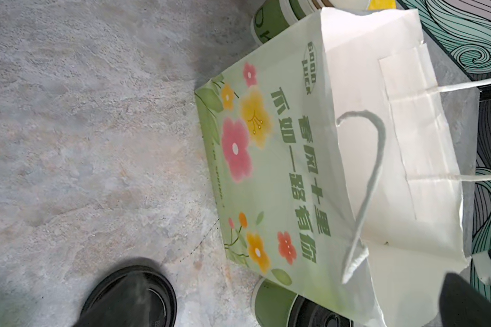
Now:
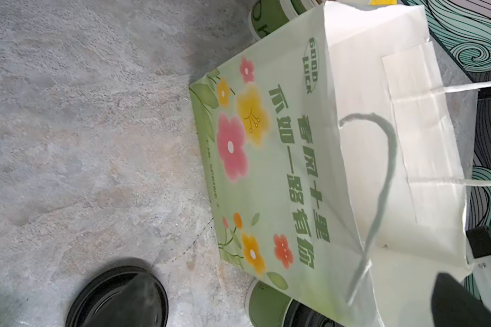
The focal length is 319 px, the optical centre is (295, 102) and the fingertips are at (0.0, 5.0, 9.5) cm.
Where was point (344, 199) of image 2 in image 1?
[343, 193]
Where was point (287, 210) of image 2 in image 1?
[290, 207]
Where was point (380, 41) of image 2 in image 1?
[378, 44]
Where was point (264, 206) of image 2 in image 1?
[268, 205]
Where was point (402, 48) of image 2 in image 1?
[398, 50]
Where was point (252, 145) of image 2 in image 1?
[255, 145]
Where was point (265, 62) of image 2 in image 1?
[267, 66]
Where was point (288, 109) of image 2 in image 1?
[289, 110]
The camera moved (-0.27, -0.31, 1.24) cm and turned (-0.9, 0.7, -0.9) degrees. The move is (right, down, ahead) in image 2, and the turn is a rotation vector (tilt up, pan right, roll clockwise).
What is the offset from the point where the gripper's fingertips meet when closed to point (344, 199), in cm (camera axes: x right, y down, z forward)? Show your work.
In image 1: (343, 193)
Lens distortion: small
Without the rotation = (343, 193) rotated by (0.9, -0.7, 0.9) degrees = (337, 188)
Disparity in y = 188 - 199 = -11 px
Pixels from centre = 188 - 102 = 86 px
Depth = (focal length * move down - pixels from centre * move ahead) / disparity = (319 * (-0.31) - 86 * 1.24) / (-11) = (-98.89 - 106.64) / (-11) = -205.53 / (-11) = 18.7 cm
Right of the camera ~ 2.9 cm
Down from the camera ~ 5.3 cm
Offset = (right, down, depth) - fingertips = (2.9, 5.3, 18.7) - (0.0, 5.0, 9.5) = (2.9, 0.3, 9.2) cm
Between the fingers? no
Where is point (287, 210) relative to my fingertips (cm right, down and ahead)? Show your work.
In image 1: (290, 207)
Lens distortion: small
Without the rotation = (290, 207) rotated by (0.9, -0.7, 0.9) degrees = (285, 201)
Disparity in y = 201 - 210 = -9 px, too small to triangulate
Depth by eye ~ 25.8 cm
Right of the camera ~ -0.6 cm
Down from the camera ~ 8.2 cm
Offset = (right, down, depth) - fingertips = (-0.6, 8.2, 25.8) - (0.0, 5.0, 9.5) = (-0.6, 3.2, 16.3) cm
Between the fingers? no
